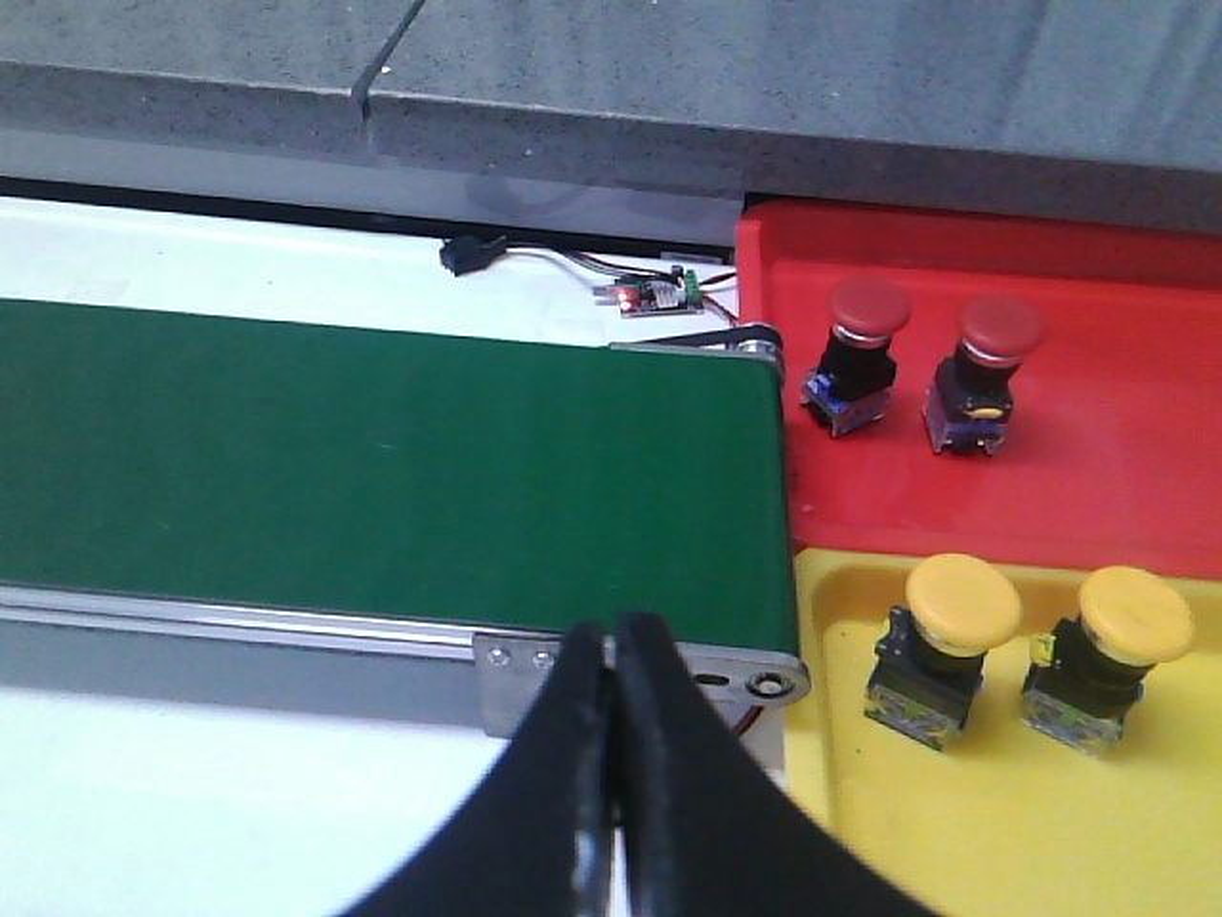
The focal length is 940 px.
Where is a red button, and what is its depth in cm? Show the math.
Pixel: (871, 306)
Edge pixels: (831, 306), (909, 306)
Apparent size = 909 - 831 = 78 px
Actual size ≈ 3.5 cm
Distance = focal length * actual size / apparent size = 940 * 3.5 / 78 = 42.2 cm
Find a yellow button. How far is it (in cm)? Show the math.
Pixel: (965, 606)
Edge pixels: (941, 554), (985, 649)
Apparent size = sqrt((985 - 941)^2 + (649 - 554)^2) = 105 px
Actual size ≈ 3.6 cm
Distance = focal length * actual size / apparent size = 940 * 3.6 / 105 = 32.2 cm
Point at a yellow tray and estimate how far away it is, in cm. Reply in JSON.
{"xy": [1007, 822], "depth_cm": 34.4}
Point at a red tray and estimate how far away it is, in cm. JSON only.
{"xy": [1104, 476], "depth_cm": 45.8}
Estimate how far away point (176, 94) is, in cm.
53.6
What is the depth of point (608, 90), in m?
0.537
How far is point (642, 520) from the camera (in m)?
0.352
